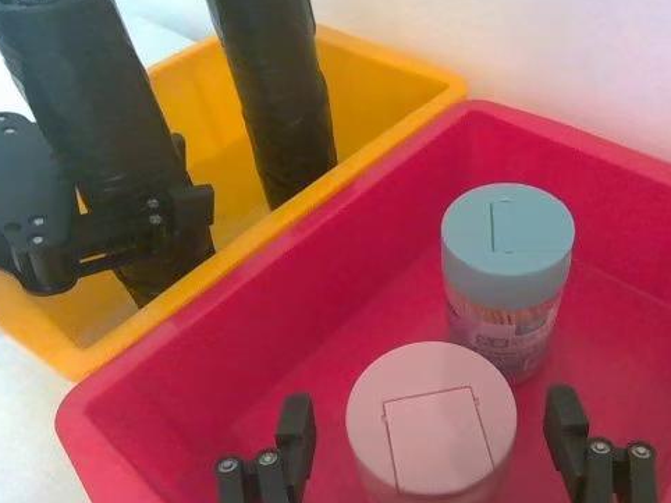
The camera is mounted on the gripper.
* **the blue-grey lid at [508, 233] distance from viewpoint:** 19.9 centimeters
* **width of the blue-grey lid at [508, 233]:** 4.5 centimeters
